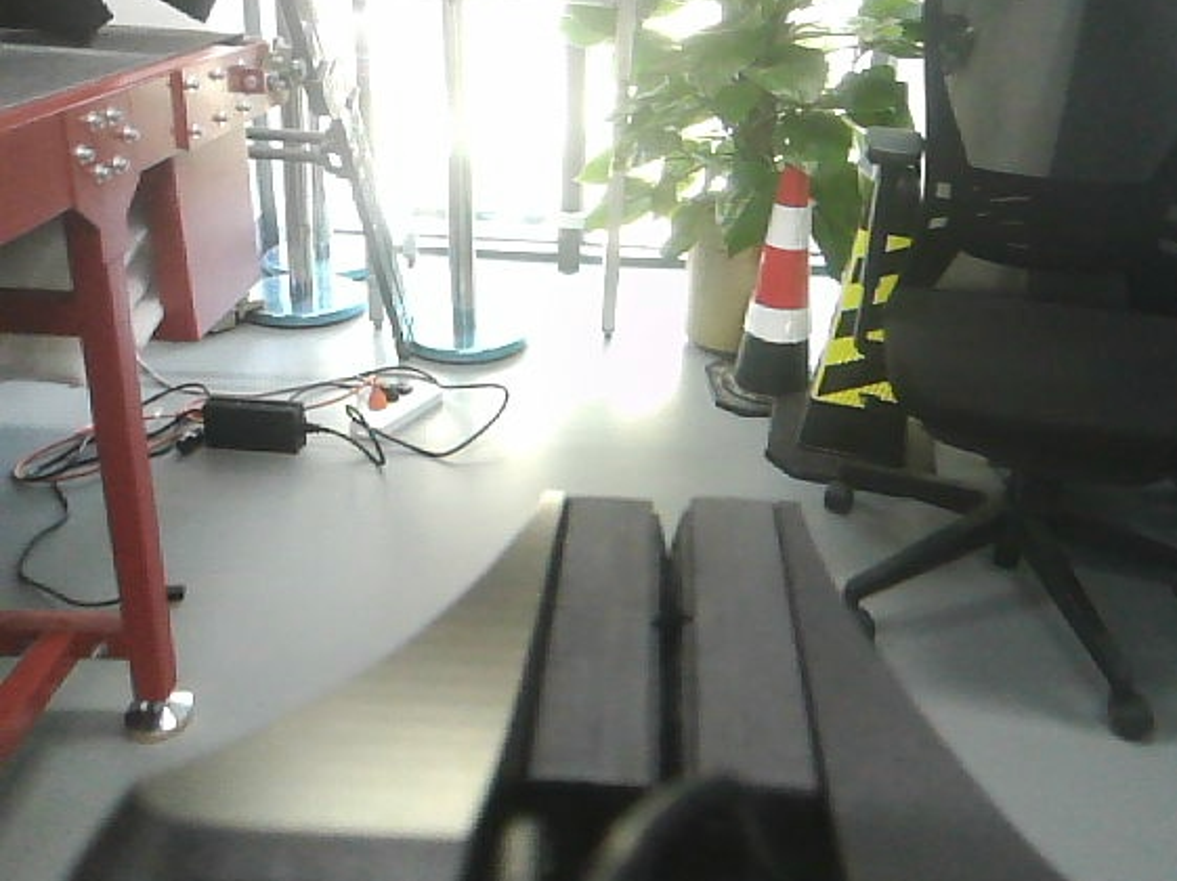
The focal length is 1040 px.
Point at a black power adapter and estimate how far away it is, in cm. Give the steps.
Position in the image: (248, 424)
Endpoints: (205, 420), (305, 428)
Apparent span = √((305 - 205)² + (428 - 420)²) = 100 px
Actual span ≈ 18.0 cm
Distance from the camera = focal length · actual span / apparent span = 1040 · 18.0 / 100 = 187.2 cm
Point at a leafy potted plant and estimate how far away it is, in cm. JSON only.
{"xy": [771, 87], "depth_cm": 193.5}
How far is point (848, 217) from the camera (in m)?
2.038
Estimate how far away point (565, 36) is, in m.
2.343
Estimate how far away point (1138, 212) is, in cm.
154.2
